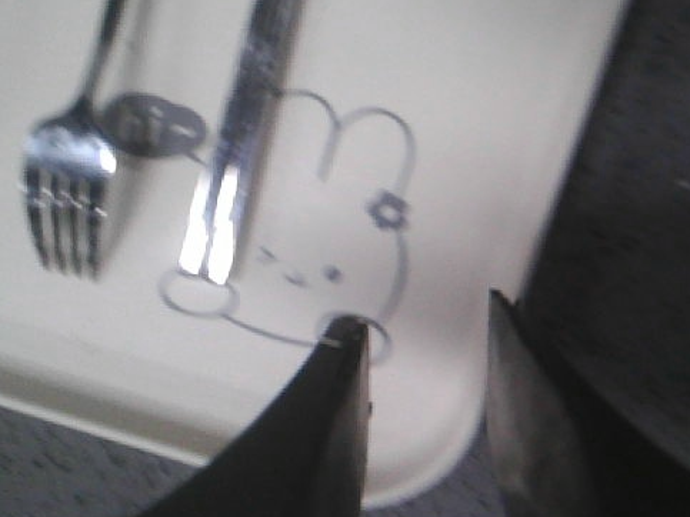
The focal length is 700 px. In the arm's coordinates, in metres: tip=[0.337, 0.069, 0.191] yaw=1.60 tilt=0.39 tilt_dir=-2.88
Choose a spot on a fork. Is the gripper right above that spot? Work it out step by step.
Fork: pixel (69, 154)
Where the gripper would land: (461, 295)
Error right in the picture ≈ -0.108 m
Error up in the picture ≈ 0.042 m
Picture right, in the arm's axes = (cos(yaw), sin(yaw)) = (cos(1.60), sin(1.60)) = (-0.029, 1.000)
Picture up, in the arm's axes = (-sin(yaw), cos(yaw)) = (-1.000, -0.029)
Move = error right × picture right + error up × picture up = -0.108 × (-0.029, 1.000) + 0.042 × (-1.000, -0.029) = (-0.039, -0.109) m
Goal = tip + move = (0.337, 0.069) + (-0.039, -0.109) = (0.298, -0.040) m
Distance to move = √((-0.039)² + (-0.109)²) = 0.116 m
Lined up (within 0.02 m)? 0.116 ≥ 0.02, so no
